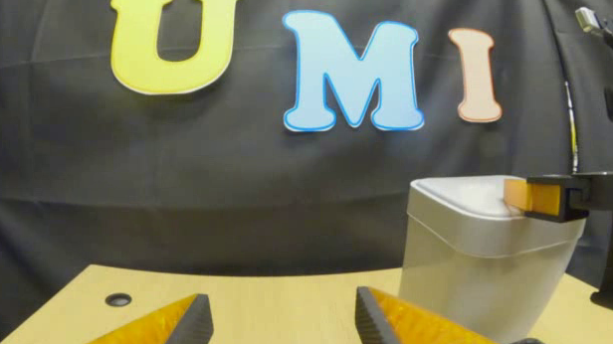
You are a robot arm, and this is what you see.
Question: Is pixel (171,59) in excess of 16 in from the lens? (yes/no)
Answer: Yes

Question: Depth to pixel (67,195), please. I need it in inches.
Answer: Close to 24.3 in.

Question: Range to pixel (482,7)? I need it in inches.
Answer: Roughly 32.1 in from the viewpoint.

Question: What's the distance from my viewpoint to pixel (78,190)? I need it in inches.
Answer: It's about 24.5 in away.

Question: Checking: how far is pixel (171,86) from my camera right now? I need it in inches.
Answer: Estimated at 25.5 in.

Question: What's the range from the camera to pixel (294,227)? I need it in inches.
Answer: It's 29.0 in away.

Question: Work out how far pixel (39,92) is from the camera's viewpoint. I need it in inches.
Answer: I'd estimate 22.3 in.

